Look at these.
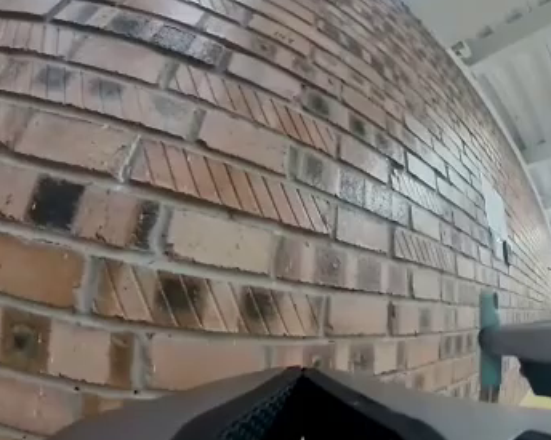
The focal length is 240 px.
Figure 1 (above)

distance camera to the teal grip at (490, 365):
6.2 inches
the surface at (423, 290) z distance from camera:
14.6 inches
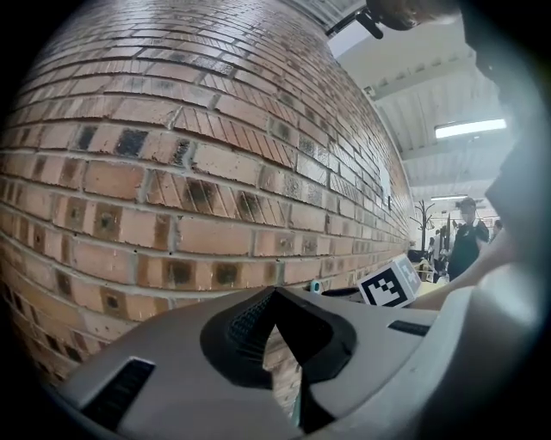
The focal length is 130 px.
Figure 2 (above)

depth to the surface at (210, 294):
7.0 inches
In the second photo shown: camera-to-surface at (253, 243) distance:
8.6 inches
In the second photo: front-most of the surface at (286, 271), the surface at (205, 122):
the surface at (205, 122)
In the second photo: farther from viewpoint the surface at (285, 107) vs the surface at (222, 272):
the surface at (285, 107)
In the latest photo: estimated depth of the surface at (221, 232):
7.5 inches
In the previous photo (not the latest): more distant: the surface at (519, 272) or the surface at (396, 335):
the surface at (519, 272)
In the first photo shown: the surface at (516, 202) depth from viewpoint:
38.8 inches
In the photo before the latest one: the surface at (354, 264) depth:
12.3 inches
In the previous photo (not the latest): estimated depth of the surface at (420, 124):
20.5 inches
